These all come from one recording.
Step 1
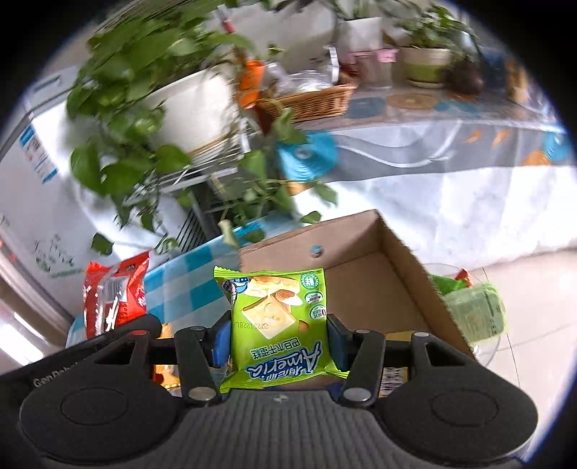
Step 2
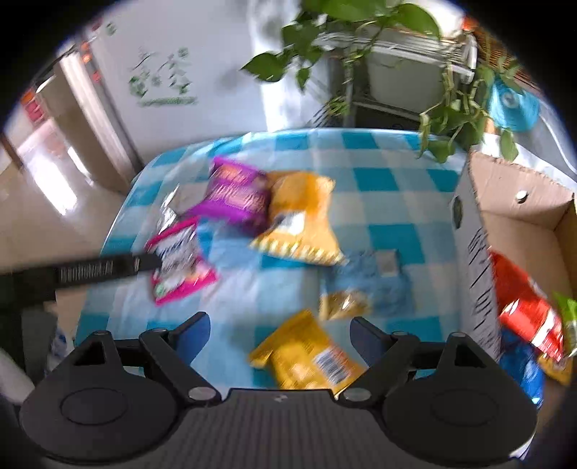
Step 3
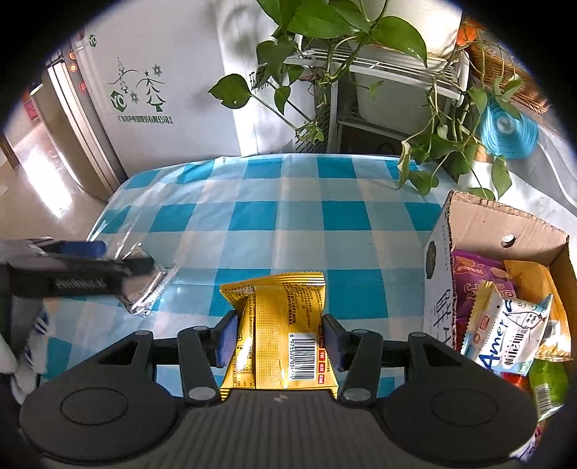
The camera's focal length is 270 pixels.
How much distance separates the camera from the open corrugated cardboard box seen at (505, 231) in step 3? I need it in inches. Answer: about 8.1 inches
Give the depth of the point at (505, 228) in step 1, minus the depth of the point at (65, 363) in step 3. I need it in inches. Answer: 10.2 inches
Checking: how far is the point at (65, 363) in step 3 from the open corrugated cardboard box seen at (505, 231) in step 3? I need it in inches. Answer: about 19.7 inches
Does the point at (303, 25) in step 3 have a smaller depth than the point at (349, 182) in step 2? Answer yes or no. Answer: yes
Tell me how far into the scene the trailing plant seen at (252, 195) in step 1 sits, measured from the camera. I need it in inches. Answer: about 17.3 inches
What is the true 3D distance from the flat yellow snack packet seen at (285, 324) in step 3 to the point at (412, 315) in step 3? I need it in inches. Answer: about 6.4 inches
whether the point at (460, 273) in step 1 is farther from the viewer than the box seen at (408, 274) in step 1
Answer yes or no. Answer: yes
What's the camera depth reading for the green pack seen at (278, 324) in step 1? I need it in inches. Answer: about 4.9 inches
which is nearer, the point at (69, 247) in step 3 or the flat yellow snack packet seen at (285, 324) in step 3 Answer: the flat yellow snack packet seen at (285, 324) in step 3
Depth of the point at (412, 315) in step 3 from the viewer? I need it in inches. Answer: about 8.8 inches
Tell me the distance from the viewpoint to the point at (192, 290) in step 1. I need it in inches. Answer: about 17.4 inches
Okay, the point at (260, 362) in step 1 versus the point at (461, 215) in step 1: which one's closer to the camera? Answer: the point at (260, 362) in step 1
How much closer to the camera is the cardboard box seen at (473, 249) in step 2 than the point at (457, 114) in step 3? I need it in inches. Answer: 2.9 inches
